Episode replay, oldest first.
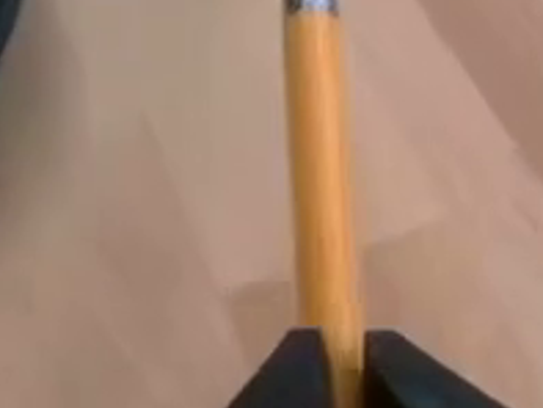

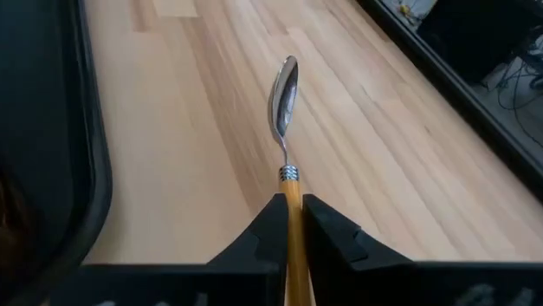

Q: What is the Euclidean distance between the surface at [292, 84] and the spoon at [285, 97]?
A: 1.0 centimeters
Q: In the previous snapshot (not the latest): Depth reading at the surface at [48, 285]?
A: 15.0 centimeters
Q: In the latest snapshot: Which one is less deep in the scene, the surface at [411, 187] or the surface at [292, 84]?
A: The surface at [292, 84]
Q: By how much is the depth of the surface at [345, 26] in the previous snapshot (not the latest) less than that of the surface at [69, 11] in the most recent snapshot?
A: 5.0 centimeters
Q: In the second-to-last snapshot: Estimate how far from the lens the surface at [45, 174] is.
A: 16.0 centimeters
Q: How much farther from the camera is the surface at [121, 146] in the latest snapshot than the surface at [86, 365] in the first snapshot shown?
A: 4.2 centimeters
